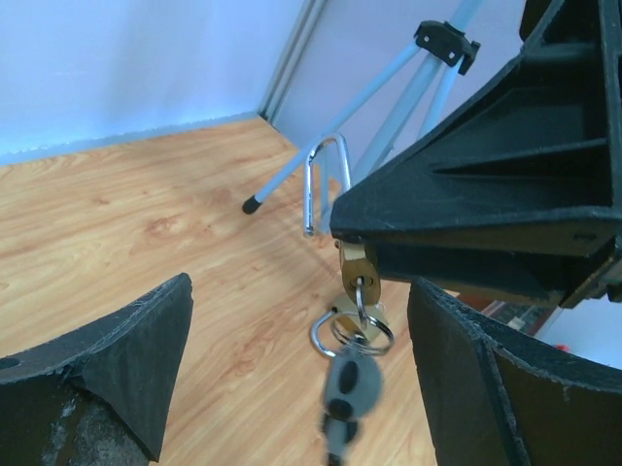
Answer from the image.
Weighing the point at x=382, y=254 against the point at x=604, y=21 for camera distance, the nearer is the point at x=604, y=21.
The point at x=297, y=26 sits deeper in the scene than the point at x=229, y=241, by 8.9 inches.
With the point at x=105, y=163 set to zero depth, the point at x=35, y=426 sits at -18.6 inches.
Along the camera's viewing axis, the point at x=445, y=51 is 17.2 inches out.
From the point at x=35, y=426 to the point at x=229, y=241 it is 18.9 inches.
